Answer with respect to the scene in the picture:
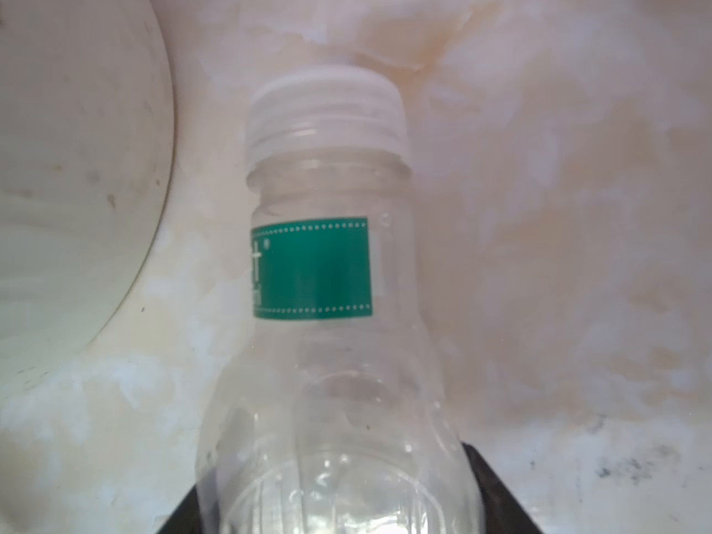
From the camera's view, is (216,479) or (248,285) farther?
(248,285)

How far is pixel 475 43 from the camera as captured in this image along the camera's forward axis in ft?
0.438

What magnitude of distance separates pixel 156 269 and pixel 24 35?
0.082 metres

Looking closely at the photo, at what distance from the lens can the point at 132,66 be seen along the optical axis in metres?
0.114

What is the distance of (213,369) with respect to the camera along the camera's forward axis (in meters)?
0.141

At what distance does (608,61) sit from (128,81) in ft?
0.523

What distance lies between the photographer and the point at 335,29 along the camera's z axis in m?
0.139

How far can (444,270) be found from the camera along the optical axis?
133 millimetres

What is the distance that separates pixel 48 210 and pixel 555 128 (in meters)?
0.153

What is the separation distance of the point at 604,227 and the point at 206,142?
148 mm

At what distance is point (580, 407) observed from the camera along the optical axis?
0.421 feet

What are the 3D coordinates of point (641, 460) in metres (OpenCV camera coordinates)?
(0.095, 0.060, 0.126)

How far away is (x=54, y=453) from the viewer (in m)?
0.146

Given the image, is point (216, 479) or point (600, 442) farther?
point (600, 442)

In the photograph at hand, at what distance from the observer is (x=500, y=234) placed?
0.132 m

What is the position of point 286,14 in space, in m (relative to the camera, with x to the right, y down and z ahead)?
(-0.027, -0.091, 0.141)

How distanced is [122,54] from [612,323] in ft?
0.579

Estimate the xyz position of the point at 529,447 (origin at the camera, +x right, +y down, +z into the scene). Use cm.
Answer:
(5.9, 5.8, 13.0)

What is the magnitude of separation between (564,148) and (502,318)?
0.195 feet

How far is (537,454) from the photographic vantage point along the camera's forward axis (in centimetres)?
12.9
